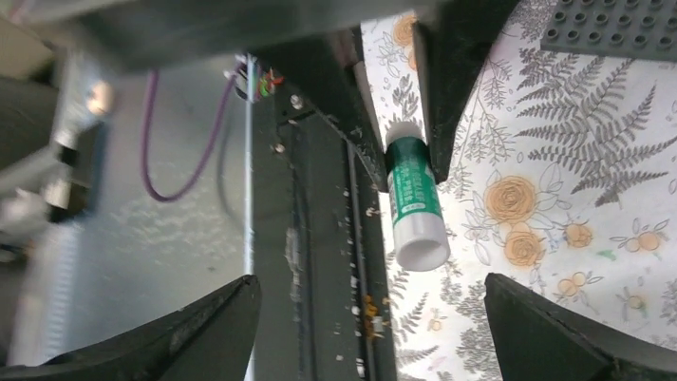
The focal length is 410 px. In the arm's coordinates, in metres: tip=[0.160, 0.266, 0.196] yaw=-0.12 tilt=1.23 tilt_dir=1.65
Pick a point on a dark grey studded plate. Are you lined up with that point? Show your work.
Dark grey studded plate: pixel (647, 24)
Going straight down, the gripper lands at: (496, 323)
Error right in the picture: about 0.133 m
Error up in the picture: about 0.210 m
Picture right, in the arm's axes = (cos(yaw), sin(yaw)) = (cos(-0.12), sin(-0.12)) = (0.993, -0.120)
Picture up, in the arm's axes = (-sin(yaw), cos(yaw)) = (0.120, 0.993)
Move = error right * picture right + error up * picture up = 0.133 * (0.993, -0.120) + 0.210 * (0.120, 0.993) = (0.157, 0.193) m
New position = tip + move = (0.160, 0.266) + (0.157, 0.193) = (0.317, 0.459) m
Distance to move = sqrt(0.157^2 + 0.193^2) = 0.249 m
Lined up (within 0.02 m)? 0.249 >= 0.02, so no
